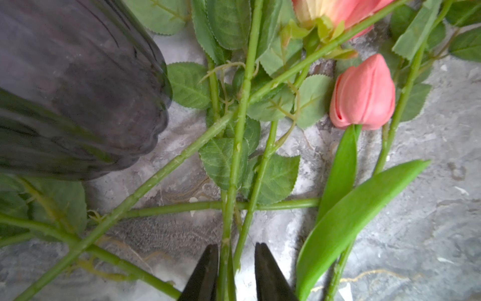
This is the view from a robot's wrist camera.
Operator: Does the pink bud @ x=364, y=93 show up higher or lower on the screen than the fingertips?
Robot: The pink bud @ x=364, y=93 is higher in the shot.
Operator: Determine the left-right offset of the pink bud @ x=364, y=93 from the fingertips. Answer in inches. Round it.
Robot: From here, 3 in to the right.
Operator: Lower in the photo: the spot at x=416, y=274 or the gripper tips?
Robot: In the photo, the spot at x=416, y=274 appears lower than the gripper tips.
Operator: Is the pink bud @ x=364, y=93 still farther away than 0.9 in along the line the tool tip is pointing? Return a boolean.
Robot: true
